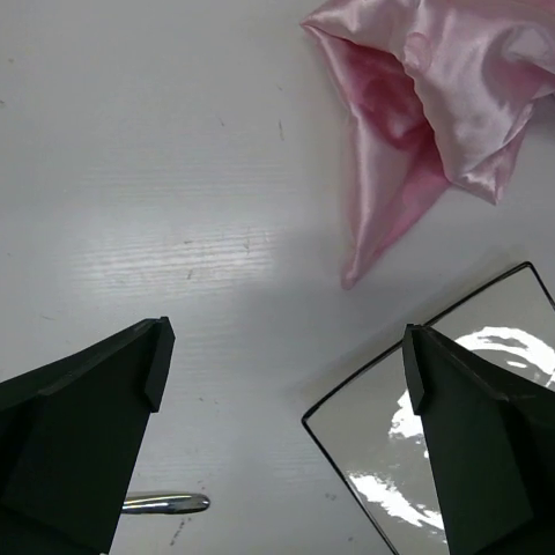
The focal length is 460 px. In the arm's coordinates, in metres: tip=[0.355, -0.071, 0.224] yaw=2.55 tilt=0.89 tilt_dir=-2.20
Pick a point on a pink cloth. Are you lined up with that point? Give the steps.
Pink cloth: pixel (439, 80)
Spot straight below the gripper: (285, 304)
Gap right in the picture ≈ 0.081 m
Gap up in the picture ≈ 0.125 m
Picture right, in the arm's axes = (cos(yaw), sin(yaw)) = (cos(2.55), sin(2.55)) = (-0.830, 0.558)
Picture up, in the arm's axes = (-sin(yaw), cos(yaw)) = (-0.558, -0.830)
Move = gap right · picture right + gap up · picture up = 0.081 · (-0.830, 0.558) + 0.125 · (-0.558, -0.830) = (-0.137, -0.059) m
New position = tip + move = (0.355, -0.071) + (-0.137, -0.059) = (0.218, -0.130) m
Distance to move = √((-0.137)² + (-0.059)²) = 0.149 m
Lined up (within 0.02 m)? 0.149 ≥ 0.02, so no
